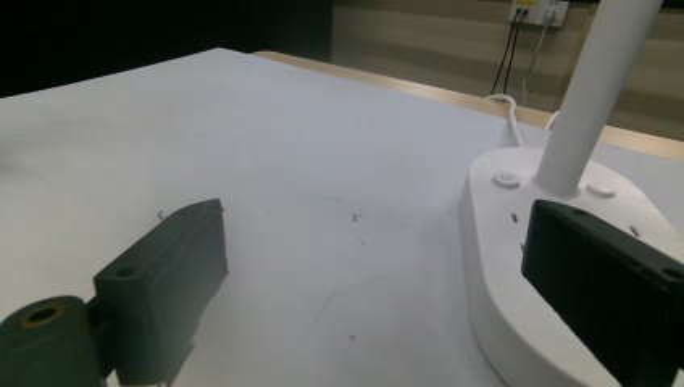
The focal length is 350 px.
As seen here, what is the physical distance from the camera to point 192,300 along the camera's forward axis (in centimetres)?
7.5

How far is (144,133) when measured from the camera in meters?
0.343

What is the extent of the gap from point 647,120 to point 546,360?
143.8 cm

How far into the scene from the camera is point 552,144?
0.191 metres

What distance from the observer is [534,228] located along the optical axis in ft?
0.303

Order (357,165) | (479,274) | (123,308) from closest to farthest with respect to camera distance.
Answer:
(123,308) → (479,274) → (357,165)

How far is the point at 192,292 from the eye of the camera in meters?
0.075

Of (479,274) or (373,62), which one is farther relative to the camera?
(373,62)

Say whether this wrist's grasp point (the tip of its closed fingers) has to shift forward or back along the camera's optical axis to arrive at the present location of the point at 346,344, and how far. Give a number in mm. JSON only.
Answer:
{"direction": "forward", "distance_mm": 47}

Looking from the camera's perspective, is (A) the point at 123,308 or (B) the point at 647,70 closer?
(A) the point at 123,308

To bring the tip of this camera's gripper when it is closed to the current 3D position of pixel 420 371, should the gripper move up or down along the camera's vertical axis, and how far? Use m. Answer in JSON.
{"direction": "down", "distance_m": 0.069}

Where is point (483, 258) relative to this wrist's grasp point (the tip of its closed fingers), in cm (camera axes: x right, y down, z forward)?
(5.7, 2.4, 5.0)

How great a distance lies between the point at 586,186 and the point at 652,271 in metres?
0.168

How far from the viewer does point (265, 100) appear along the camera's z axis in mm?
409

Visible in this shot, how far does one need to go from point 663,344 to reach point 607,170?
0.659 feet

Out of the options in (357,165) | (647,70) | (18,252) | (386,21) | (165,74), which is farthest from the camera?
(386,21)

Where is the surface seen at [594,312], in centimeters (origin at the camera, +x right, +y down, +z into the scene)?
(5.4, 2.5, 7.4)

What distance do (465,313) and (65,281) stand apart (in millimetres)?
213

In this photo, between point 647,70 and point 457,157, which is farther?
point 647,70

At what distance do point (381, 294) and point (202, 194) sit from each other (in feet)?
0.499

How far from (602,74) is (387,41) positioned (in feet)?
4.954

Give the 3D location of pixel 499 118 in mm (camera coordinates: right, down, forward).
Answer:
(163, -77, 360)

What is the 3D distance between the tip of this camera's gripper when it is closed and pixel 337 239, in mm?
107

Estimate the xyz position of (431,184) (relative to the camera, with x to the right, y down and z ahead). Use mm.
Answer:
(68, -6, 264)

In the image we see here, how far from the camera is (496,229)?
177 millimetres

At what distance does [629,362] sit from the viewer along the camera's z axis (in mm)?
66

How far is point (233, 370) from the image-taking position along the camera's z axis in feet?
0.492
